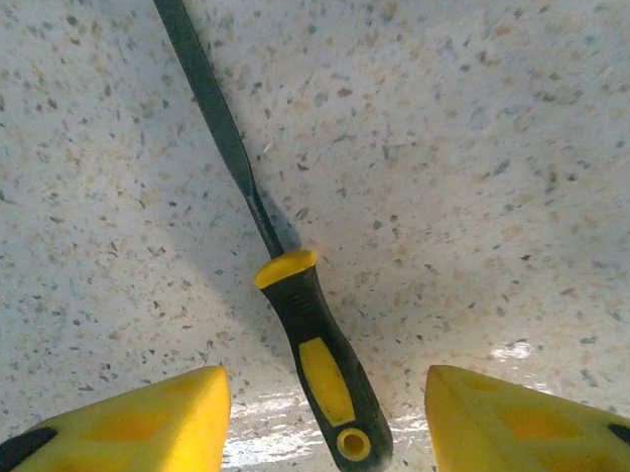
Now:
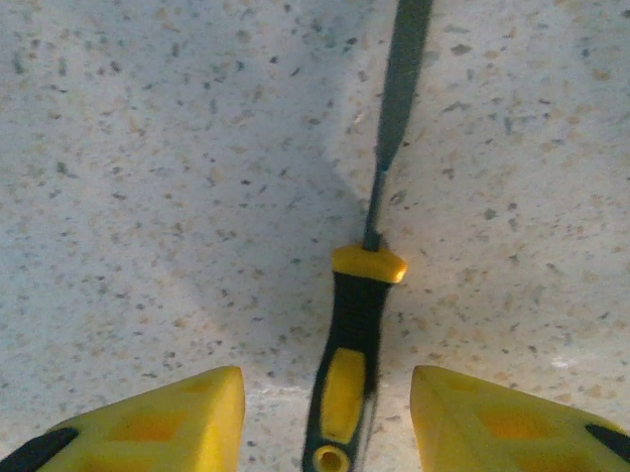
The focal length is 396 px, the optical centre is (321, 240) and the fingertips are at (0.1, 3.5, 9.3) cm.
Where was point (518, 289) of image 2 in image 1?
[404, 287]
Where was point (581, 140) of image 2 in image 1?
[440, 163]
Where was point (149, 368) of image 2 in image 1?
[86, 382]
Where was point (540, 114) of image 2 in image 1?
[409, 143]
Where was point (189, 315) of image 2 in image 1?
[123, 327]
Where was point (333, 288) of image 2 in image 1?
[253, 293]
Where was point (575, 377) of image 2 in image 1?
[454, 359]
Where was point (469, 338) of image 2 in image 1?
[368, 331]
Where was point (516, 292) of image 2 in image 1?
[403, 290]
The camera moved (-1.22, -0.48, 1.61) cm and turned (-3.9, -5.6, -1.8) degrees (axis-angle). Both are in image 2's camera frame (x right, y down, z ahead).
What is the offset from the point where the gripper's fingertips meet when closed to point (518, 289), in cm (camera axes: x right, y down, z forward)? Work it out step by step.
In image 1: (404, 287)
Lens distortion: small
Without the rotation = (404, 287) rotated by (3.9, 5.6, 1.8) degrees = (444, 264)
Shift in x = 444 - 518 = -74 px
Pixels from centre = 444 - 321 = 123 px
Depth = (focal length · move right - pixels from centre · move ahead) / shift = (396 · (-1.22) - 123 · 1.61) / (-74) = (-483.12 - 198.03) / (-74) = -681.15 / (-74) = 9.2 cm
Right of the camera = (x - centre x) · depth / focal length = (518 - 321) · 9.2 / 396 = 4.6 cm
Down from the camera = (y - centre y) · depth / focal length = (289 - 240) · 9.2 / 396 = 1.1 cm
From the fingertips = (right, down, depth) - fingertips = (4.6, 1.1, 9.2) - (0.1, 3.5, 9.3) = (4.5, -2.4, -0.1) cm
Between the fingers? no
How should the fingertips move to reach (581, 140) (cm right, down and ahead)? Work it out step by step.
In image 1: (440, 163)
Lens distortion: small
Without the rotation = (440, 163) rotated by (3.9, 5.6, 1.8) degrees = (489, 136)
Shift in x = 489 - 581 = -92 px
Pixels from centre = 489 - 321 = 168 px
Depth = (focal length · move right - pixels from centre · move ahead) / shift = (396 · (-1.22) - 168 · 1.61) / (-92) = (-483.12 - 270.48) / (-92) = -753.6 / (-92) = 8.2 cm
Right of the camera = (x - centre x) · depth / focal length = (581 - 321) · 8.2 / 396 = 5.4 cm
Down from the camera = (y - centre y) · depth / focal length = (140 - 240) · 8.2 / 396 = -2.1 cm
From the fingertips = (right, down, depth) - fingertips = (5.4, -2.1, 8.2) - (0.1, 3.5, 9.3) = (5.3, -5.6, -1.1) cm
Between the fingers? no
